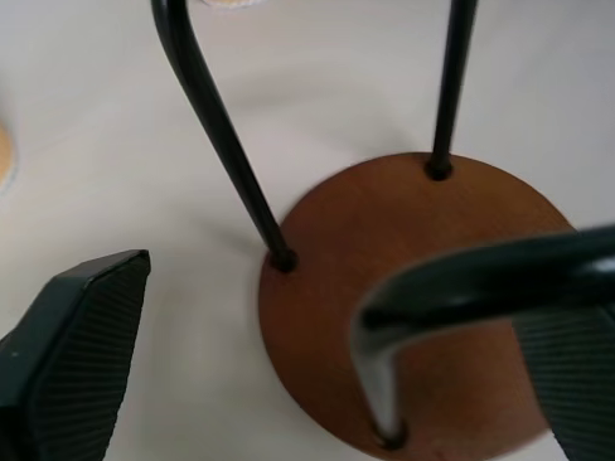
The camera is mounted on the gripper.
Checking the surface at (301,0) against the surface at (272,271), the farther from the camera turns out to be the surface at (301,0).
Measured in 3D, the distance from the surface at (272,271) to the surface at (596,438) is 116 millimeters.
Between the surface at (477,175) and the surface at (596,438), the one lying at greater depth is the surface at (477,175).
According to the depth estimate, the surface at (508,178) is 179 millimeters from the camera.
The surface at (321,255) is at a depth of 179 millimeters.
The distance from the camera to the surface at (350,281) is 173 millimeters.
